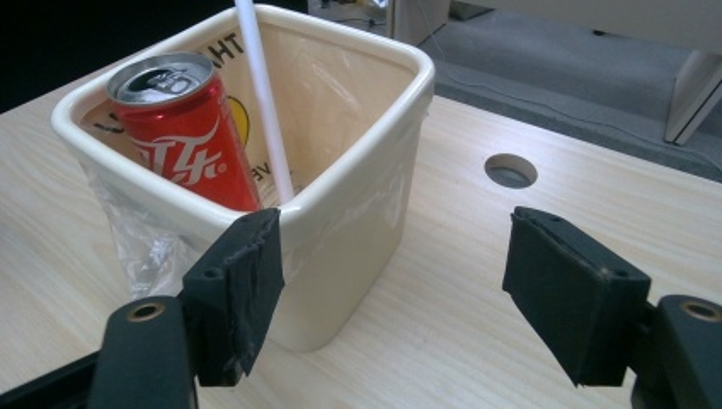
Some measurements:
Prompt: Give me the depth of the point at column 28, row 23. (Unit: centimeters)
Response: about 69.3 cm

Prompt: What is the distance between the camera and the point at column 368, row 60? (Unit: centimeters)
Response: about 23.7 cm

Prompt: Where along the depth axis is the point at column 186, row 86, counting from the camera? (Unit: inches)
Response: about 7.4 in

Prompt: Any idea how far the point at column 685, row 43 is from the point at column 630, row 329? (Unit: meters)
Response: about 1.569 m

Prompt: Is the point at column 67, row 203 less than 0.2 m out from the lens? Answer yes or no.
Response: no

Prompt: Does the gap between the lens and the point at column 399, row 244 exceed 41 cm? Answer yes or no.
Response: no

